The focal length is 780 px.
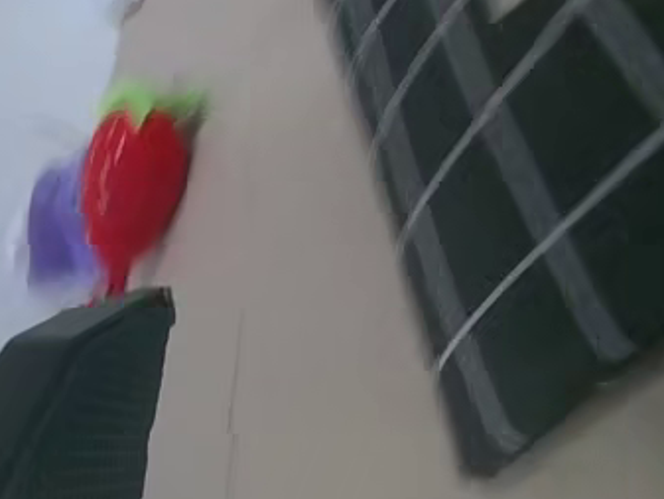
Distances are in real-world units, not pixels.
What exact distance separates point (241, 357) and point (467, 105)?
0.173 meters

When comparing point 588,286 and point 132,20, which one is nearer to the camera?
point 588,286

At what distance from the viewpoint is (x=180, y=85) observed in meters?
0.537

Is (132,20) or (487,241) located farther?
(132,20)

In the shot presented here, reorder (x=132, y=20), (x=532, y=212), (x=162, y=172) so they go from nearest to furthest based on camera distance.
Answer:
(x=532, y=212) < (x=162, y=172) < (x=132, y=20)

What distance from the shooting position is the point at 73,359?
2.78 inches

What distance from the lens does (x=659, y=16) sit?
14.5cm

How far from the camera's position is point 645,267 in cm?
13.8

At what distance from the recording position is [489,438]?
16.7 cm

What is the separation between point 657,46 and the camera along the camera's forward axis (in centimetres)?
14.4

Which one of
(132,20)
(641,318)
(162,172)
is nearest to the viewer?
(641,318)

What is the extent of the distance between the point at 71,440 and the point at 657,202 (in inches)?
4.30

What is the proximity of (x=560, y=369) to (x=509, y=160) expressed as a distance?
5.1 centimetres

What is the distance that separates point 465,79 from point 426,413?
89 mm

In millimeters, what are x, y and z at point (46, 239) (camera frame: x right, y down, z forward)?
(-211, -7, 590)

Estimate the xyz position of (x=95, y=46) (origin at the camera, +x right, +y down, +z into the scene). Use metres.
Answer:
(-0.236, -0.203, 0.800)

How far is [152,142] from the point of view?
448mm

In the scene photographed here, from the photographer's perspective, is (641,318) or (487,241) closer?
(641,318)

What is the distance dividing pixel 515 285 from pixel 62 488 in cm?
11.8

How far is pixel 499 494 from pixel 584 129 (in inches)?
3.32

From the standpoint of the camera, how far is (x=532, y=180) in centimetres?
16.8

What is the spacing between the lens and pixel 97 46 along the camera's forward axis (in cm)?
80.2

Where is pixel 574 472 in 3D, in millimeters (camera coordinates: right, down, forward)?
(50, 47, 158)
